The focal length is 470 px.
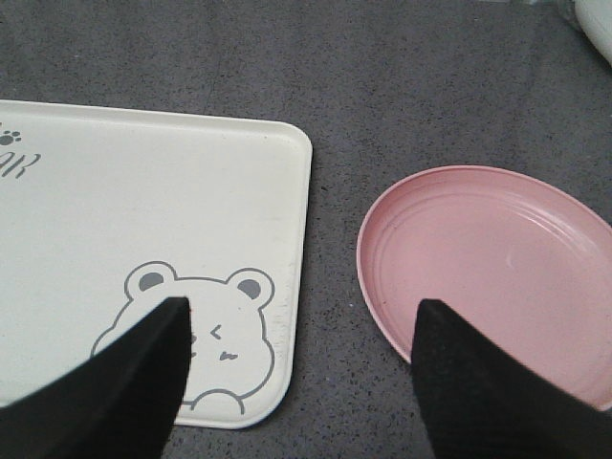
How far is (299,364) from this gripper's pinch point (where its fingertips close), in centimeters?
19.5

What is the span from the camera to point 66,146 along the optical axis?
16.45 inches

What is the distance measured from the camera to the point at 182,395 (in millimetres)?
110

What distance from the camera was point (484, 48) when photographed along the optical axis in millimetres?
560

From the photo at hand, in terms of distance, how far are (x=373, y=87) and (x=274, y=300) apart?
0.905ft

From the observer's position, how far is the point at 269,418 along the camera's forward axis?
0.283m

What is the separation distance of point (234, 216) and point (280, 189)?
0.046 metres

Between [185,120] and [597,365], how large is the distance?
1.223ft

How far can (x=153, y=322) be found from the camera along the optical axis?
0.099 m

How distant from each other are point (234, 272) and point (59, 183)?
172 mm

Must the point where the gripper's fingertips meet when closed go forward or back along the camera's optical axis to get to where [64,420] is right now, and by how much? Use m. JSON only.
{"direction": "back", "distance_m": 0.055}

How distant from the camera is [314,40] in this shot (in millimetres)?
556

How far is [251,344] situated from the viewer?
0.307m

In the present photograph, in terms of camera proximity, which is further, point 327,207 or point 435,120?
point 435,120

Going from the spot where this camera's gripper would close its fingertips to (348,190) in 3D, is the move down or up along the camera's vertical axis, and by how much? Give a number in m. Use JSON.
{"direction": "up", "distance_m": 0.050}

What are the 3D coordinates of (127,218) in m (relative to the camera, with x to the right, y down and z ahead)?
(-0.139, 0.004, 0.371)

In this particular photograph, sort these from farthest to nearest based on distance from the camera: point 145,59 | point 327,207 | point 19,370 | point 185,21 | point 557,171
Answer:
point 185,21 > point 145,59 > point 557,171 > point 327,207 > point 19,370

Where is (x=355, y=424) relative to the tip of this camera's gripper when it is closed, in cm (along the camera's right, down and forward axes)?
(2.9, 9.5, 16.2)

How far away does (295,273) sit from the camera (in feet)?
1.093

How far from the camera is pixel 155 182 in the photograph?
15.58 inches

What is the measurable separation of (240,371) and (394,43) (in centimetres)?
42.3

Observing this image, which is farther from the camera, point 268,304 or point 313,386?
point 268,304

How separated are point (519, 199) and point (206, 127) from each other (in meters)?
0.277

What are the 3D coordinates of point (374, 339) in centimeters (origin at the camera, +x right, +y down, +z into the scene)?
(4.6, 8.4, 31.6)

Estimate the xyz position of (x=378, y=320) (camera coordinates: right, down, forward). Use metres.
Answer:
(0.045, 0.067, 0.296)

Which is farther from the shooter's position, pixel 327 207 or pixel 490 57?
pixel 490 57

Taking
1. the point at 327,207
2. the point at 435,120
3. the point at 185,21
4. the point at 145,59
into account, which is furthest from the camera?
the point at 185,21
